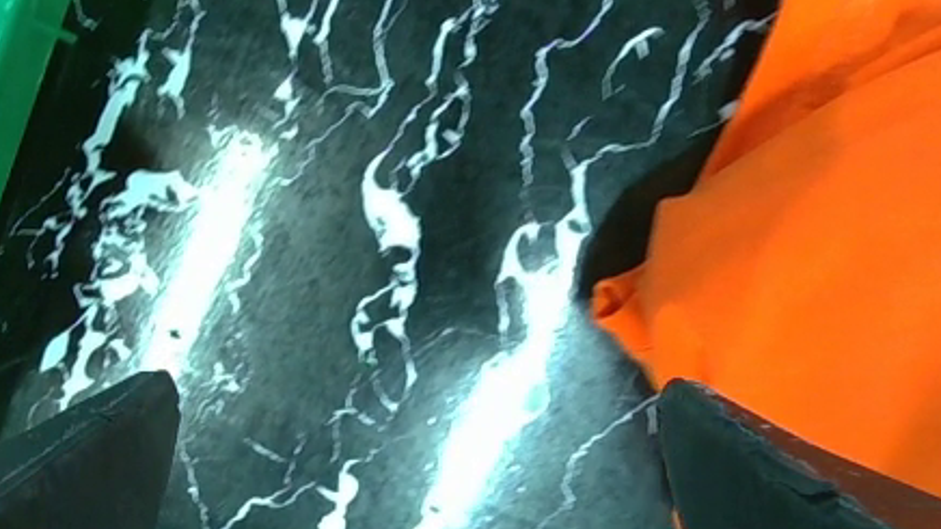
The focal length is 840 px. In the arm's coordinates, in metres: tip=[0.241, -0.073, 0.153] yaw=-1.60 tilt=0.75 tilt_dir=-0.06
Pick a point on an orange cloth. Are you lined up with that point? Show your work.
Orange cloth: at (883, 268)
Going straight down, the gripper lands at: (410, 304)
Gap right in the image: about 0.120 m
Gap up in the image: about 0.020 m
Image right, in the arm's axes = (cos(yaw), sin(yaw)) = (cos(-1.60), sin(-1.60)) = (-0.029, -1.000)
Image up, in the arm's axes = (-sin(yaw), cos(yaw)) = (1.000, -0.029)
Move = gap right * image right + gap up * image up = 0.120 * (-0.029, -1.000) + 0.020 * (1.000, -0.029) = (0.017, -0.121) m
Target = tip + move = (0.241, -0.073) + (0.017, -0.121) = (0.258, -0.194) m
Distance to move = sqrt(0.017^2 + (-0.121)^2) = 0.122 m
Lined up (within 0.02 m)? 0.122 >= 0.02, so no
